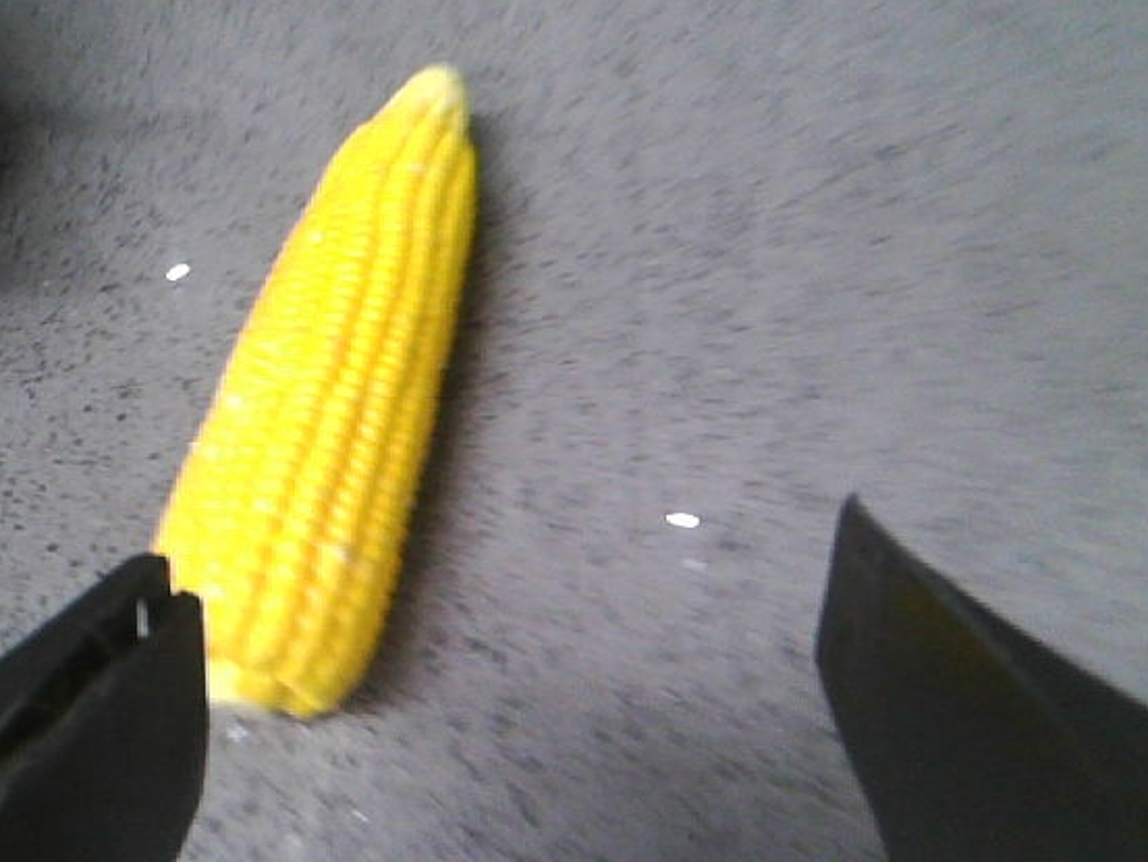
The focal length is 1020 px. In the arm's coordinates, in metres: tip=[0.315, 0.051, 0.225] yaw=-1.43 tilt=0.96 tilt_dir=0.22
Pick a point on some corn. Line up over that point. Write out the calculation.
Corn: at (281, 528)
Spot straight below the gripper: (580, 811)
Gap right in the image ≈ -0.054 m
Gap up in the image ≈ 0.046 m
Image right, in the arm's axes = (cos(yaw), sin(yaw)) = (cos(-1.43), sin(-1.43)) = (0.140, -0.990)
Image up, in the arm's axes = (-sin(yaw), cos(yaw)) = (0.990, 0.140)
Move = gap right * image right + gap up * image up = -0.054 * (0.140, -0.990) + 0.046 * (0.990, 0.140) = (0.038, 0.060) m
Goal = tip + move = (0.315, 0.051) + (0.038, 0.060) = (0.353, 0.111) m
Distance to move = sqrt(0.038^2 + 0.060^2) = 0.071 m
Lined up before moving (within 0.02 m)? 0.071 >= 0.02, so no
